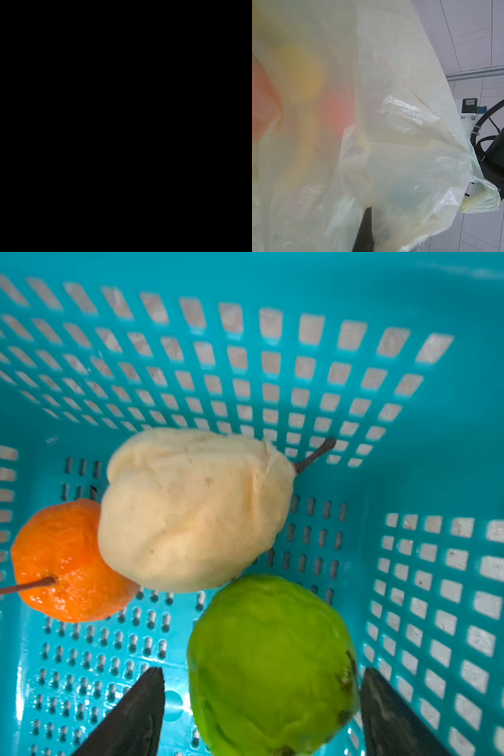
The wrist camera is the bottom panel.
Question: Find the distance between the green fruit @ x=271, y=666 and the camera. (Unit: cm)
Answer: about 8.9 cm

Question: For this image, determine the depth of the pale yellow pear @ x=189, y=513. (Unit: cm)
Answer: about 9.8 cm

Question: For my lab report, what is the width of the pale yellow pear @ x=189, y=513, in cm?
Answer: about 7.0 cm

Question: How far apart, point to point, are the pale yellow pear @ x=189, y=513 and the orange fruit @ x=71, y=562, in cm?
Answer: about 6.6 cm

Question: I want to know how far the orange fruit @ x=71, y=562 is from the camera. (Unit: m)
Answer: about 0.122 m

